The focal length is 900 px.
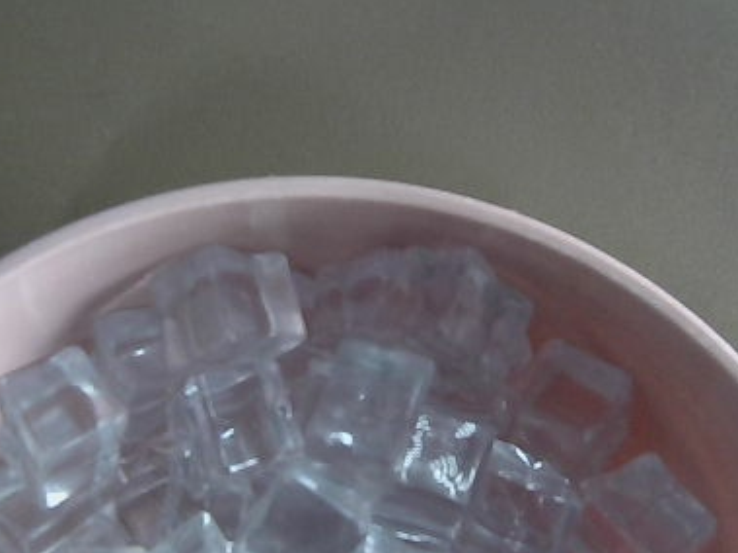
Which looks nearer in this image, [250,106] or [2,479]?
[2,479]

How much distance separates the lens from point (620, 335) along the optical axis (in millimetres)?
176

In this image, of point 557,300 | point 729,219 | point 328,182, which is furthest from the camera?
point 729,219

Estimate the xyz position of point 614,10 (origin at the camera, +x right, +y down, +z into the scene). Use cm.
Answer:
(6.7, -7.3, 24.4)

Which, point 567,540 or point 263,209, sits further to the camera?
point 567,540

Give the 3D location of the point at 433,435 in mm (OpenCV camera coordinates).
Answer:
(14, 34, 192)

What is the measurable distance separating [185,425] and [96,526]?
0.032 meters

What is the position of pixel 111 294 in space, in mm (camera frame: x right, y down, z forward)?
(-54, 4, 193)

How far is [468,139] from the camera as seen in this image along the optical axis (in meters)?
0.247

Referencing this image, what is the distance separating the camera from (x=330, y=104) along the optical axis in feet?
0.814

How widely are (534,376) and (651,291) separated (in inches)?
2.09

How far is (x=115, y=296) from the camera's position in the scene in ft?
0.637

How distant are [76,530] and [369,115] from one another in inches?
5.03

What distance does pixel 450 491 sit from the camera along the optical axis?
19.5 centimetres

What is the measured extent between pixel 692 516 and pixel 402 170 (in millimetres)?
115

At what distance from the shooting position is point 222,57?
24.9cm

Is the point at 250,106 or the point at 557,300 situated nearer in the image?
the point at 557,300

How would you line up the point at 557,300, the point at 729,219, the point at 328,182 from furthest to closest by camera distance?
the point at 729,219, the point at 557,300, the point at 328,182

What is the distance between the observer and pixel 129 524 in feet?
0.661

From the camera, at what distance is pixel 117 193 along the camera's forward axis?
0.826 ft

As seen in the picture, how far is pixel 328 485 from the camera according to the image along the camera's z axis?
189 millimetres

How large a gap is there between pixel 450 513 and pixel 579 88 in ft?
0.397

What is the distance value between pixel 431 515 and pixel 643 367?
5.5 cm
